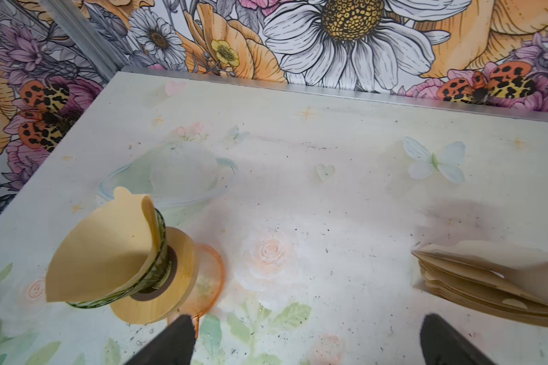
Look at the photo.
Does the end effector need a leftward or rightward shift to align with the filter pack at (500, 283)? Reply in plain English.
Looks like right.
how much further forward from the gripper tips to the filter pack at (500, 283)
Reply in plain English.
4.7 inches forward.
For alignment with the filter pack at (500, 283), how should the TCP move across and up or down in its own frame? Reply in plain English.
It's 8.2 inches right and 4.1 inches down.
